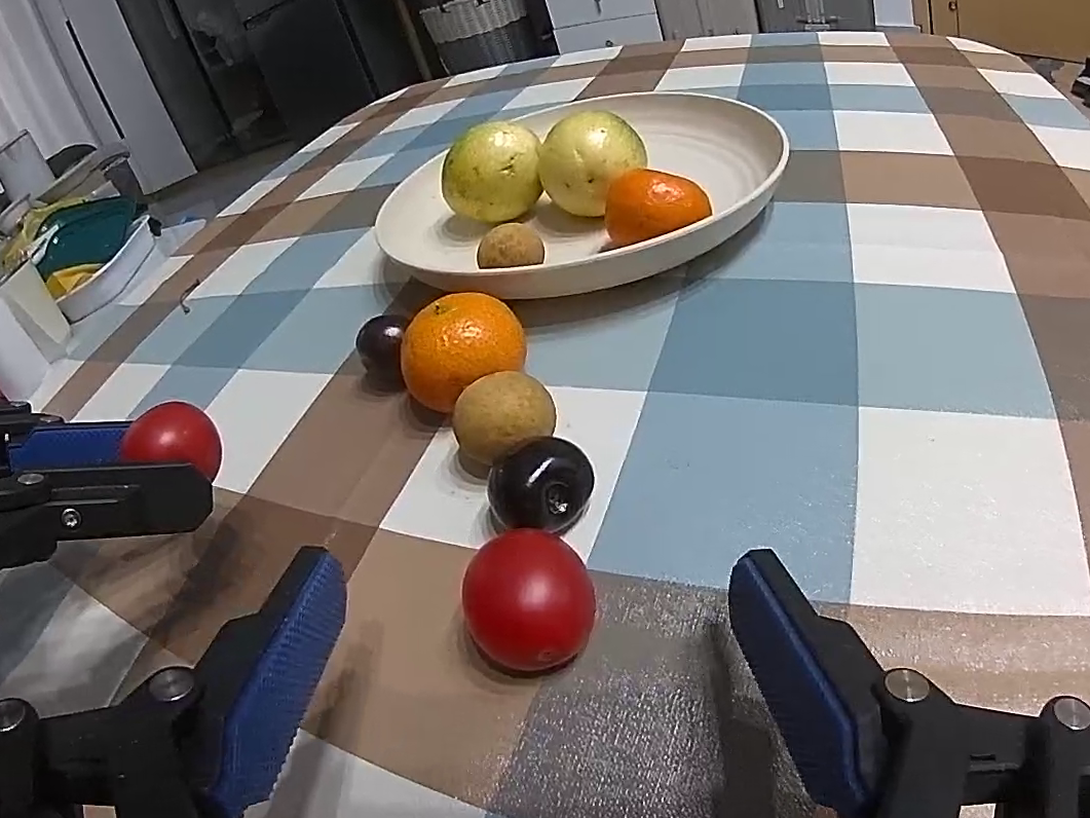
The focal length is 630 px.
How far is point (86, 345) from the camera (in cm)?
38.7
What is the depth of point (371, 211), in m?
0.38
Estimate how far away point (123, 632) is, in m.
0.17
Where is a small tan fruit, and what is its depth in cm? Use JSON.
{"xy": [508, 408], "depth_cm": 17.2}
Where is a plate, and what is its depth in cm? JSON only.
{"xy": [724, 144], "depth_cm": 29.9}
